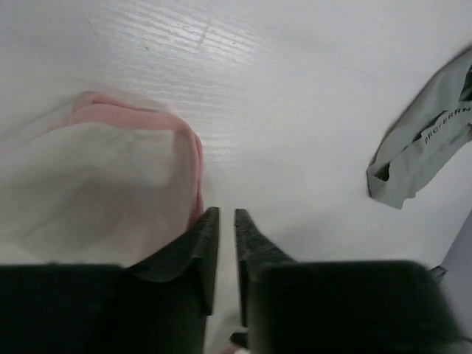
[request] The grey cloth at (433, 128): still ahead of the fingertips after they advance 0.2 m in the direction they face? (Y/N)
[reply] N.
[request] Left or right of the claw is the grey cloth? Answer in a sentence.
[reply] With the gripper as reference, the grey cloth sits to the right.
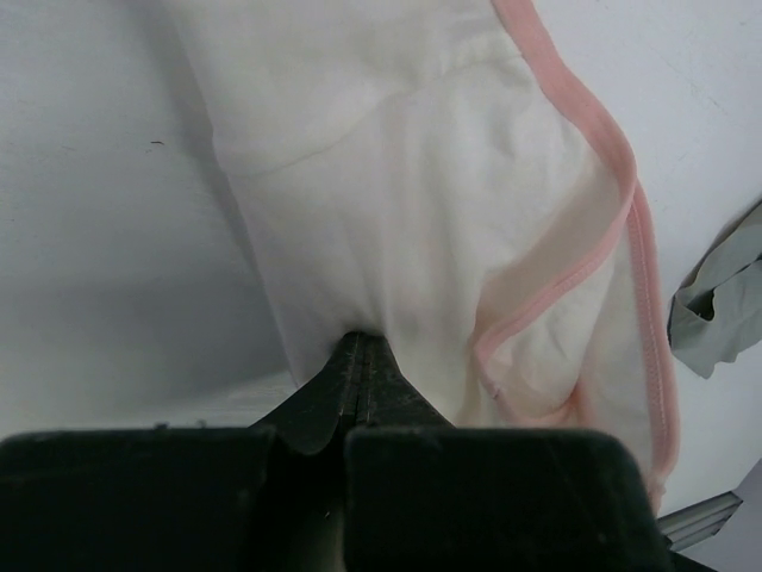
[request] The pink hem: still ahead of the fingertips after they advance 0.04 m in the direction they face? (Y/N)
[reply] Y.
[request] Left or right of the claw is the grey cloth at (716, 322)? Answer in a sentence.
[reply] With the gripper as reference, the grey cloth sits to the right.
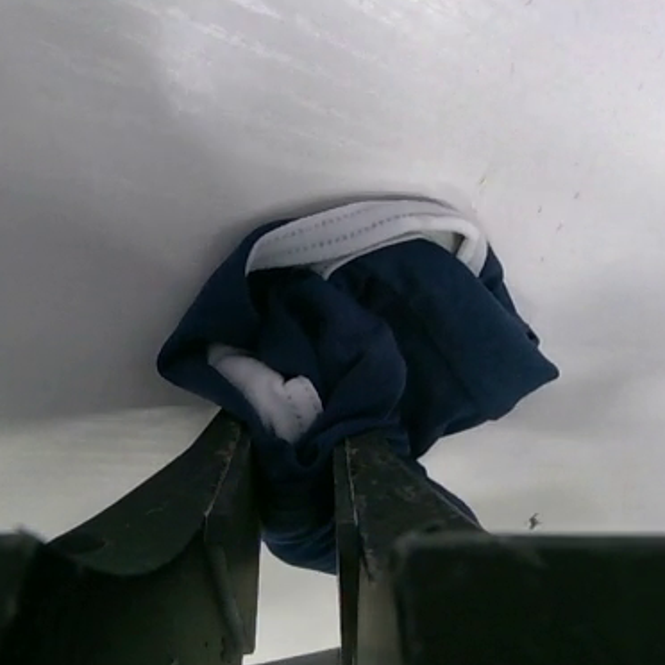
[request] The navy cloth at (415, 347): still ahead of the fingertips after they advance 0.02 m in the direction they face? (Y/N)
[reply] N.
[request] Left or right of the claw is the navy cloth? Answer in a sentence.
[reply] With the gripper as reference, the navy cloth sits to the right.
